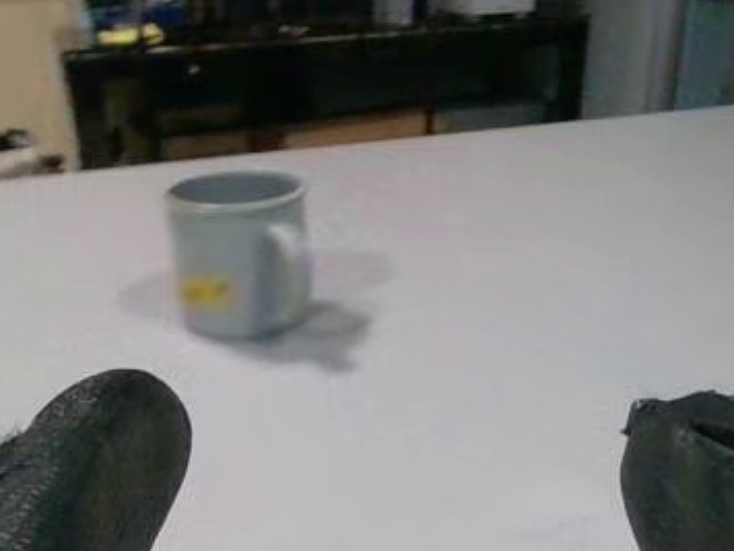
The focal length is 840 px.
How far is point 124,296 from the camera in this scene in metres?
0.53

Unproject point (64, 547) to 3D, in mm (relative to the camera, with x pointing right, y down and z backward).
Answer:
(-24, 21, -63)

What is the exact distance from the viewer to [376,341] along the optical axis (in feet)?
1.50

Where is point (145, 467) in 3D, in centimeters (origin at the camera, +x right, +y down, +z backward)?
(-2.3, 2.0, -8.4)

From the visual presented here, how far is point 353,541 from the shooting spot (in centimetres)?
30.2

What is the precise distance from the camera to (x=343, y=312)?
494 mm

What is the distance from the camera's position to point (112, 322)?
1.600 feet

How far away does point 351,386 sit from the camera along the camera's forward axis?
0.41 meters

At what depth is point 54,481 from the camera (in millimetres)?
68

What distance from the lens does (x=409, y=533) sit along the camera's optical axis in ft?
1.00

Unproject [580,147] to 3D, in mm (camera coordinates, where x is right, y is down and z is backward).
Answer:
(222, -132, -900)

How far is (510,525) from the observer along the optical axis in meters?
0.31
